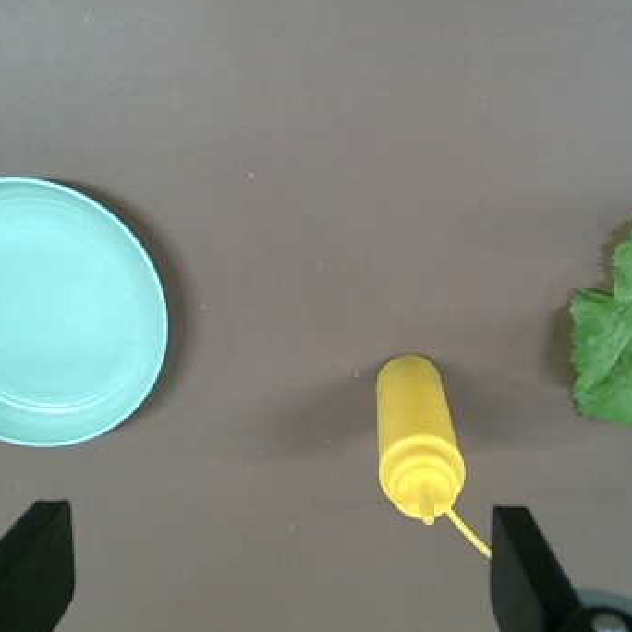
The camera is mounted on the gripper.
For a robot that picked up the yellow squeeze bottle located at <424, 472>, which way would it carry it to reach the mint-green plate located at <28, 303>, left or right in the frame?
left

In the image, is the yellow squeeze bottle located at <424, 472> down or up with respect to the mint-green plate located at <28, 303>?
down

Will moving the gripper forward by 30 in overshoot the mint-green plate located at <28, 303> at the fingertips?
Yes

